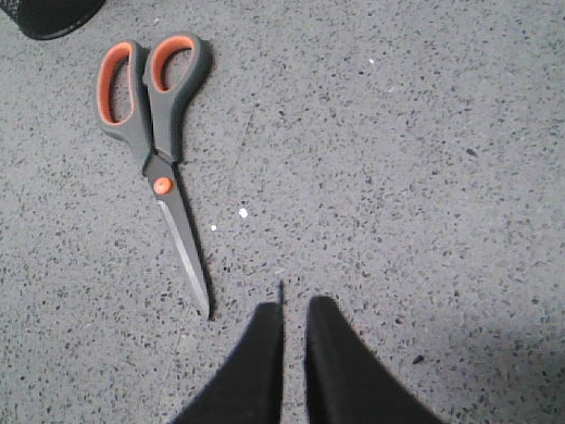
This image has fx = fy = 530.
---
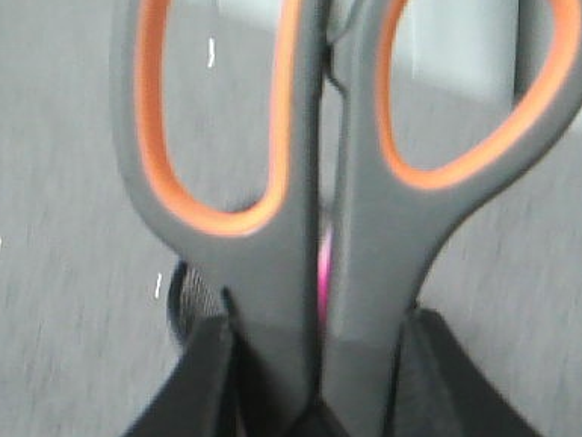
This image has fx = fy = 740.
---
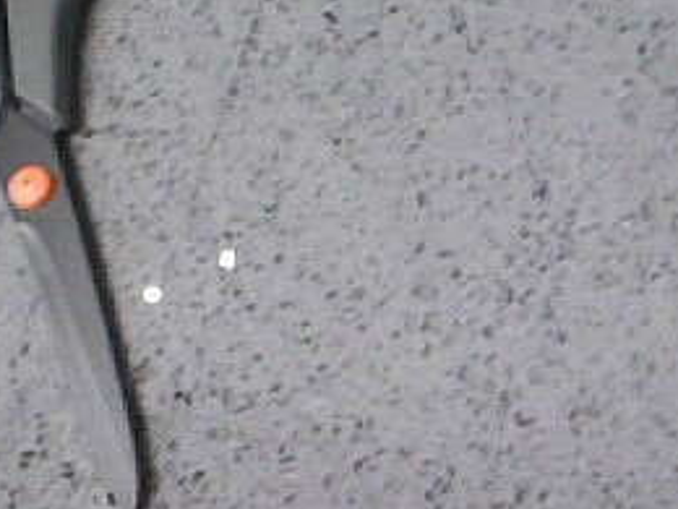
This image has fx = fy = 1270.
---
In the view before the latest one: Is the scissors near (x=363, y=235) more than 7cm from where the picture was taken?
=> Yes.
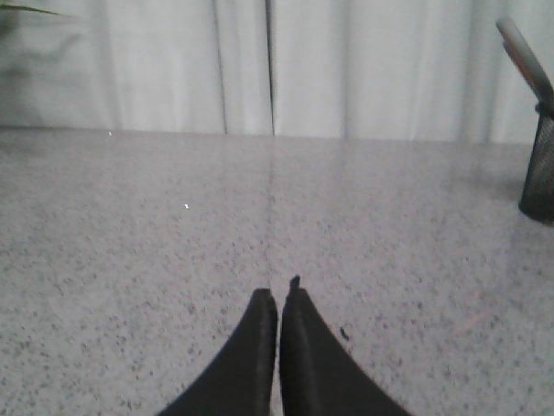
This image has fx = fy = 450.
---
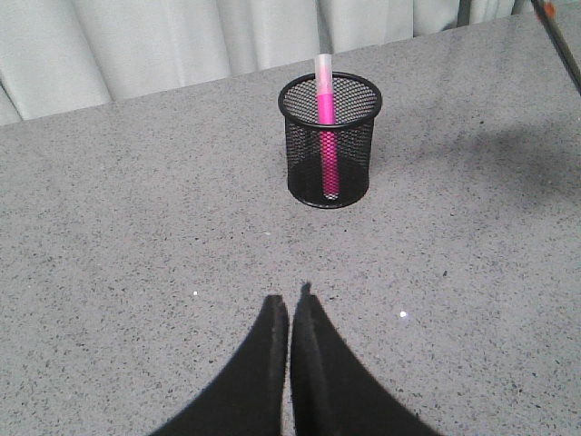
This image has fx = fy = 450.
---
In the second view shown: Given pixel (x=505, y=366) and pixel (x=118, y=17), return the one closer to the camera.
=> Pixel (x=118, y=17).
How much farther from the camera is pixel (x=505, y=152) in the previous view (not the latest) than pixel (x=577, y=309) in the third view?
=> 32.7cm.
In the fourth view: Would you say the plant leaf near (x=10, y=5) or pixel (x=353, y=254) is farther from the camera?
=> The plant leaf near (x=10, y=5).
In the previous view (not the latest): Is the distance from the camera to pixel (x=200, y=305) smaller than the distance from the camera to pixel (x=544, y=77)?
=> Yes.
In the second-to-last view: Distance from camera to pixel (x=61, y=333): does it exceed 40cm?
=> No.
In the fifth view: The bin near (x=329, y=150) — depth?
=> Around 37.2cm.
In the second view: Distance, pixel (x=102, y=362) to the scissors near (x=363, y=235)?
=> Around 30.7cm.
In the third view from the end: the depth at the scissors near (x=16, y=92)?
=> Around 29.9cm.
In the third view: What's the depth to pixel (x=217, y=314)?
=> Around 26.7cm.
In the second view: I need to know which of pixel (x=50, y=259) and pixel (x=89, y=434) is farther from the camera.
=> Pixel (x=50, y=259).
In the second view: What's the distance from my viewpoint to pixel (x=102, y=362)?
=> Around 38.4cm.
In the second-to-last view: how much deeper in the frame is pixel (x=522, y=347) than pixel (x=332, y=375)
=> Around 16.4cm.
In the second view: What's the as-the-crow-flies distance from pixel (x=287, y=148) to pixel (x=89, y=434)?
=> Around 28.9cm.
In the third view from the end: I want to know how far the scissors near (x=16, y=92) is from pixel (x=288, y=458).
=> Around 11.3cm.
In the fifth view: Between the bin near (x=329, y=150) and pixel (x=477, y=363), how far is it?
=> Around 19.1cm.
